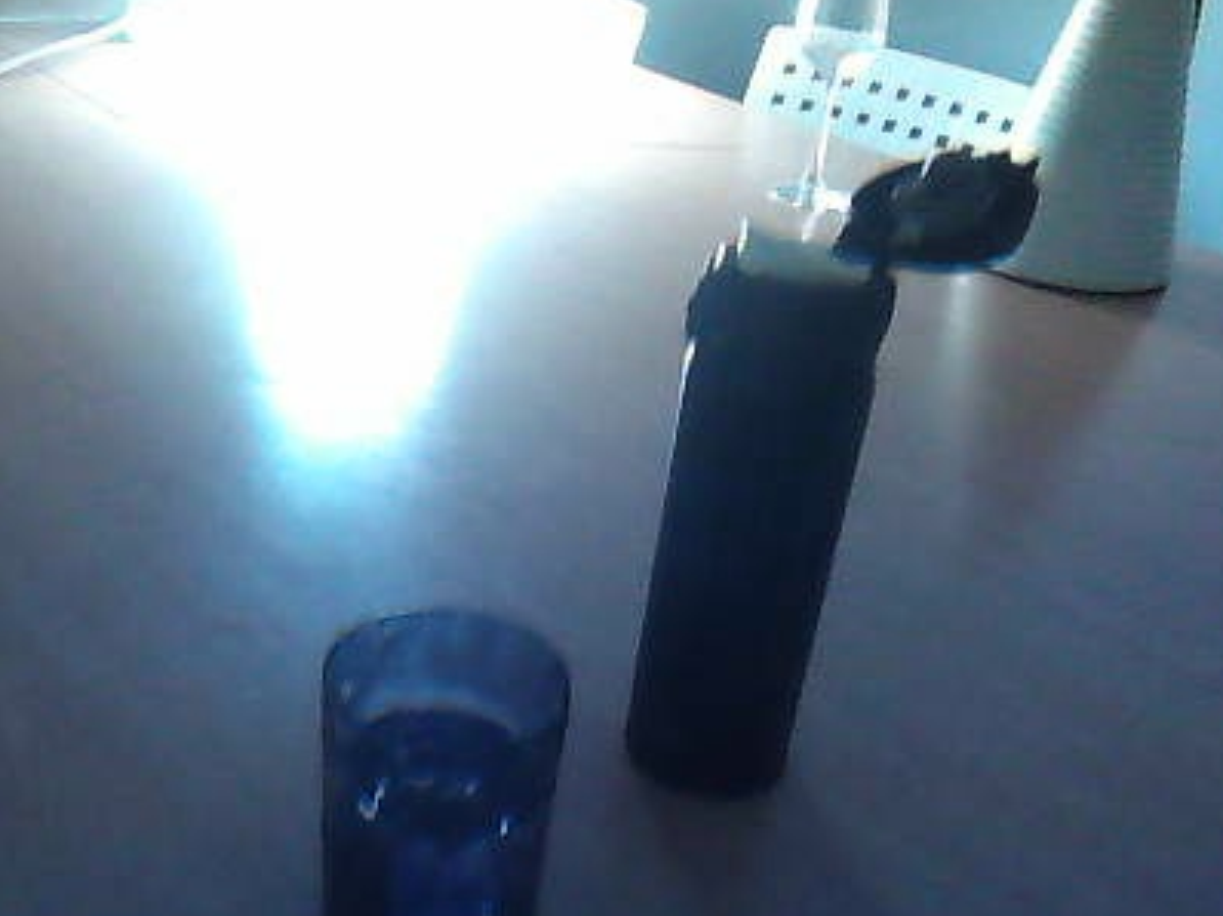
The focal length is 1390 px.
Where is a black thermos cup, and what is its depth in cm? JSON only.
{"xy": [785, 321], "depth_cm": 45.2}
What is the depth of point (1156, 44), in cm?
105.1
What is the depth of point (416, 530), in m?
0.719
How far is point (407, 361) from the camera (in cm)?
91.2
